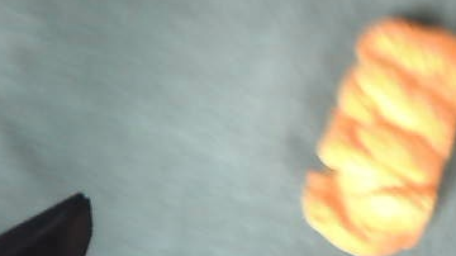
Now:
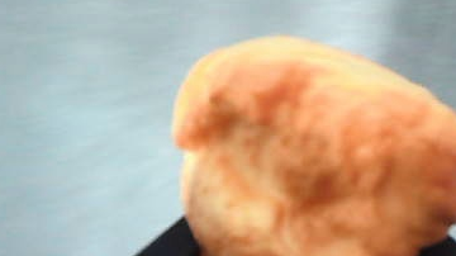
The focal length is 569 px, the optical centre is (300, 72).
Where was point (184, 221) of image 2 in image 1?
on the gripper
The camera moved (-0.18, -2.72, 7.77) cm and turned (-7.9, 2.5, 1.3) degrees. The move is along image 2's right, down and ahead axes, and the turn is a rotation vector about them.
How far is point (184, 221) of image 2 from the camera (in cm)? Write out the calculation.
Same point in image 1: it moves with the camera, so can't triangulate
Depth ≈ 10.5 cm
